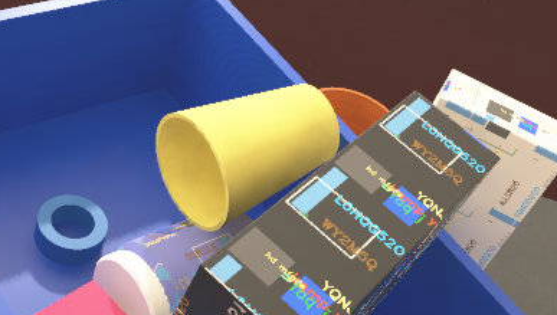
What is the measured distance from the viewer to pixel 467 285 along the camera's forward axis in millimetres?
636

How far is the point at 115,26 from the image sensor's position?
74.2 centimetres

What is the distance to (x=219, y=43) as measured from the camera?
2.514 ft

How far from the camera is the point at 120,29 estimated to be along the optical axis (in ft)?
2.452

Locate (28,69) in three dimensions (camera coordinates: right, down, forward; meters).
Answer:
(-0.189, -0.066, 0.712)

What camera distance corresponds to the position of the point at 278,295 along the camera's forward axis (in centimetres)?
44.3

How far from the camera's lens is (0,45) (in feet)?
2.215

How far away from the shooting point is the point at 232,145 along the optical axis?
1.942 feet

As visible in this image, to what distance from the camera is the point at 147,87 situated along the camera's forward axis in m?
0.826

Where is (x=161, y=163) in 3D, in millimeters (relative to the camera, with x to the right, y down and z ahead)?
(-79, 4, 646)

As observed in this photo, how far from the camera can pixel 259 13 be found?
3.736ft
